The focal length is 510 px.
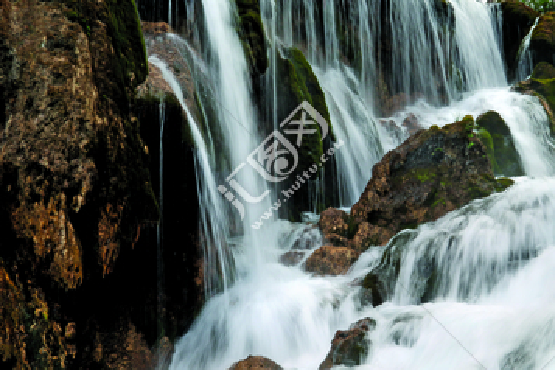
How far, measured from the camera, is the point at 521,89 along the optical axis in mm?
13013

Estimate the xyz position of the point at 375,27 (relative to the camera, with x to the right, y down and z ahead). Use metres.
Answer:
(2.70, -4.35, 13.92)

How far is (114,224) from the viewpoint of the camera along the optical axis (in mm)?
4548

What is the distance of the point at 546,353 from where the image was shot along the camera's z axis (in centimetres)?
370

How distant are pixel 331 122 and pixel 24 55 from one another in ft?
22.7

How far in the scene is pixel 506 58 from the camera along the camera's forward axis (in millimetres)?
16544

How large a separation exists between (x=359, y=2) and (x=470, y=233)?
9.29 metres

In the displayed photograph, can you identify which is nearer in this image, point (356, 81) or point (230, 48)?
point (230, 48)

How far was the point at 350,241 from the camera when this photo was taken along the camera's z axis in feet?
24.1

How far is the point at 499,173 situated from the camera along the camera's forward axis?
9.90 meters

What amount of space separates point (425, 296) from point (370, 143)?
601 cm

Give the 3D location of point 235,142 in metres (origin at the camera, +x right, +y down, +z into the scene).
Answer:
(-0.65, -0.67, 7.96)

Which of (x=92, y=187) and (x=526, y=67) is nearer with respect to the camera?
(x=92, y=187)

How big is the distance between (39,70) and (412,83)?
38.9 ft

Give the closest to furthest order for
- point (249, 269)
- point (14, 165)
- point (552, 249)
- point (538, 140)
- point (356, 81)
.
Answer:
point (14, 165), point (552, 249), point (249, 269), point (538, 140), point (356, 81)

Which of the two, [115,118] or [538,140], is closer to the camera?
[115,118]

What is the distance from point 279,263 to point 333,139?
328cm

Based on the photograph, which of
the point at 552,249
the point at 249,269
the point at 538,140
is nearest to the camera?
the point at 552,249

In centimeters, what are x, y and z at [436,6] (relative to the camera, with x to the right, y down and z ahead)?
(473, -531, 1503)

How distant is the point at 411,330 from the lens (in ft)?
15.9

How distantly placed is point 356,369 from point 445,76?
40.7 ft

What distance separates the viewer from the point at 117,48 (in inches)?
199

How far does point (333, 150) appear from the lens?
9757 millimetres
